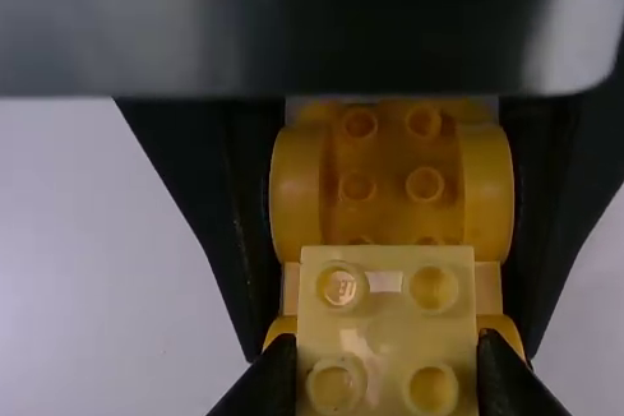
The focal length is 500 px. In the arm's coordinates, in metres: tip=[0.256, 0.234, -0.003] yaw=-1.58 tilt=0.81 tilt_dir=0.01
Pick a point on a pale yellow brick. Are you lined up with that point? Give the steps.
Pale yellow brick: at (387, 375)
Spot straight below the gripper: (385, 361)
Gap right in the image ≈ 0.001 m
Gap up in the image ≈ -0.002 m
Image right, in the arm's axes = (cos(yaw), sin(yaw)) = (cos(-1.58), sin(-1.58)) = (-0.009, -1.000)
Image up, in the arm's axes = (-sin(yaw), cos(yaw)) = (1.000, -0.009)
Move = gap right × image right + gap up × image up = 0.001 × (-0.009, -1.000) + (-0.002) × (1.000, -0.009) = (-0.002, -0.001) m
Goal = tip + move = (0.256, 0.234) + (-0.002, -0.001) = (0.254, 0.233) m
Distance to move = √((-0.002)² + (-0.001)²) = 0.002 m
Lined up (within 0.02 m)? 0.002 < 0.02, so yes
